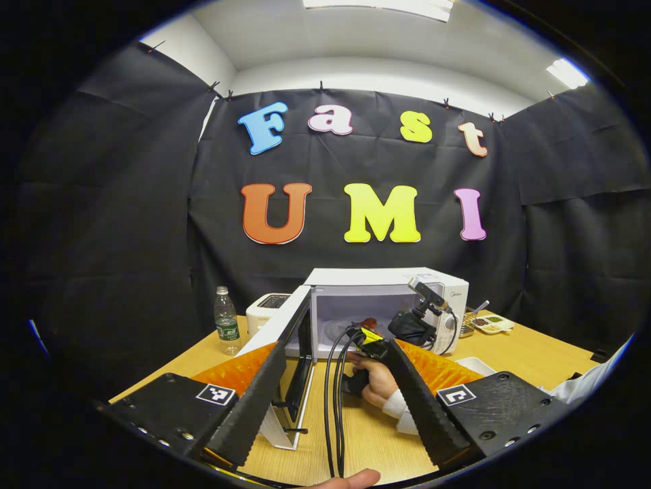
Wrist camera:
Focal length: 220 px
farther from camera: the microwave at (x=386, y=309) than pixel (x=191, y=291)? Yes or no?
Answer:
No
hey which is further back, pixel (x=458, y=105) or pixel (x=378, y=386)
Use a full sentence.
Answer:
In terms of distance to the camera, between pixel (x=458, y=105) and pixel (x=378, y=386) the larger belongs to pixel (x=458, y=105).
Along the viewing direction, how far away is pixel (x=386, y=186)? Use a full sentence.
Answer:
The camera sees pixel (x=386, y=186) at a depth of 916 mm.
